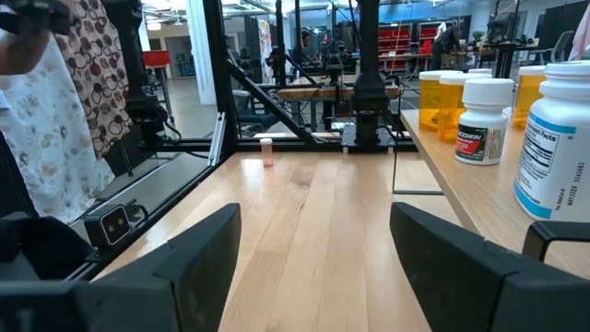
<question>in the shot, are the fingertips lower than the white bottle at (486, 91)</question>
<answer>yes</answer>
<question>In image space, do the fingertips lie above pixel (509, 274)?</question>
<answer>yes</answer>
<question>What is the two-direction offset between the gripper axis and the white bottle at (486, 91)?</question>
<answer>right by 5.3 inches and up by 1.2 inches</answer>
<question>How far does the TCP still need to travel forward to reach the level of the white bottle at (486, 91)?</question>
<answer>5.5 inches</answer>
